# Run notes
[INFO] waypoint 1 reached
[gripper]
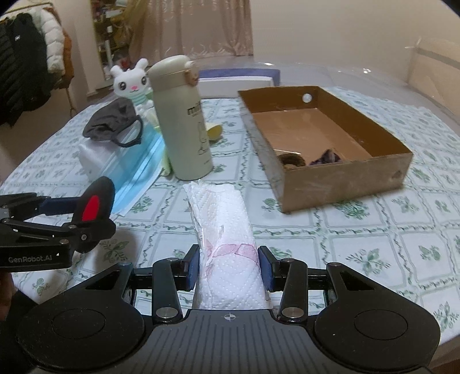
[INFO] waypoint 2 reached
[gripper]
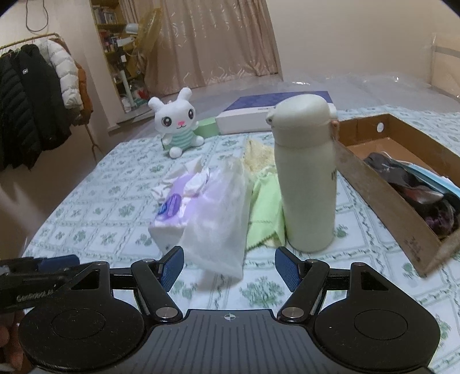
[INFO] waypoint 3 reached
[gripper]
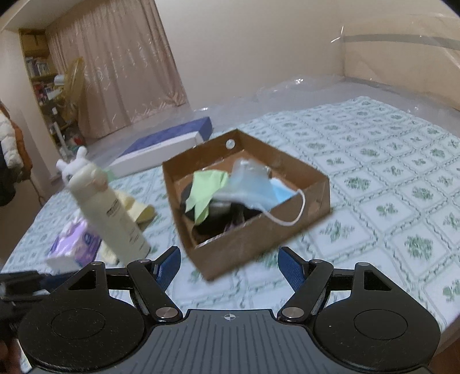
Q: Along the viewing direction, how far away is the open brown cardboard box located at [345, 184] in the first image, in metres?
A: Maybe 0.235 meters.
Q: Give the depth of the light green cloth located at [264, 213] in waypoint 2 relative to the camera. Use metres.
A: It's roughly 0.291 meters from the lens.
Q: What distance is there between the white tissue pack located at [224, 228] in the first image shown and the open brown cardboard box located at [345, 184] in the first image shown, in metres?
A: About 0.179 meters, straight-line.
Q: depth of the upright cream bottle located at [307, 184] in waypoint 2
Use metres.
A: Roughly 0.201 meters.
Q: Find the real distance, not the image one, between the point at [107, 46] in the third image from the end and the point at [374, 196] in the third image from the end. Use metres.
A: approx 2.057 meters
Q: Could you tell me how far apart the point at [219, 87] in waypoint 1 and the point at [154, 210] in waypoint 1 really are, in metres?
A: I'd say 0.482 meters.
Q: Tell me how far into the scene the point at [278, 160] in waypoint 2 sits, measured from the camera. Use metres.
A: 0.210 meters.
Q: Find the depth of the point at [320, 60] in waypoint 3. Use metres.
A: Around 1.220 meters.
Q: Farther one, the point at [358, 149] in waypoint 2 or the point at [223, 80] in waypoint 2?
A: The point at [223, 80] in waypoint 2 is deeper.
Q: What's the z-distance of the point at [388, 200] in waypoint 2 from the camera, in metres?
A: About 0.223 meters.
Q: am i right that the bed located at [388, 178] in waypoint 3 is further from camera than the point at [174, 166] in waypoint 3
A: Nope
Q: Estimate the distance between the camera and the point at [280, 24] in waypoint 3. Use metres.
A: Looks like 1.070 meters.
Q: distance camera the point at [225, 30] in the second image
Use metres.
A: Approximately 1.566 meters.
